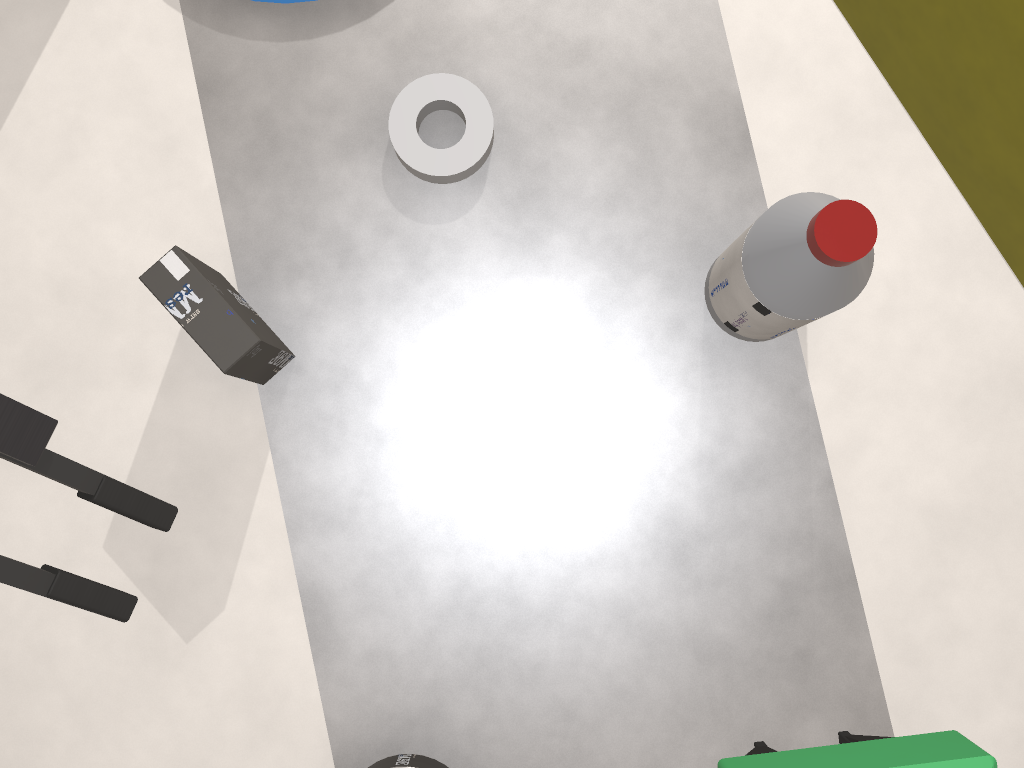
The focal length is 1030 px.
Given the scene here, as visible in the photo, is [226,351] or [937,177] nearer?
[226,351]

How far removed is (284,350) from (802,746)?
1.338 feet

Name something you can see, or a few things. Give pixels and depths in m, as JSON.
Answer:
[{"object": "bottle", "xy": [792, 266], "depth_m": 0.520}]

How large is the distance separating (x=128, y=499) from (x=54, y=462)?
0.036 meters

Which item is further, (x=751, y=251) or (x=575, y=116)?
(x=575, y=116)

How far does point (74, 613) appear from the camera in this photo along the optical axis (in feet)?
2.150

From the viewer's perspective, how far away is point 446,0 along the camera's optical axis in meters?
0.683

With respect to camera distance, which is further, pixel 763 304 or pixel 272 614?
pixel 272 614

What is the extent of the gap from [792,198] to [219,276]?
0.348 metres

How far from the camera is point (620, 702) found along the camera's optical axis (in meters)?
0.652

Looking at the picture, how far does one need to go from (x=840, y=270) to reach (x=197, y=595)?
434 mm

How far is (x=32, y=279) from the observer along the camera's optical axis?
2.198 ft

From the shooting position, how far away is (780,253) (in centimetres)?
52.4

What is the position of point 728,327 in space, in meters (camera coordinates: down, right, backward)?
(-0.036, 0.137, -0.652)

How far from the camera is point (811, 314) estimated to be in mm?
541

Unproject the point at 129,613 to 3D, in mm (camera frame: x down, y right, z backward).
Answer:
(97, -161, -436)

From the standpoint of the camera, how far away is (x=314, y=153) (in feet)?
2.218

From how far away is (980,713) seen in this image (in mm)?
652
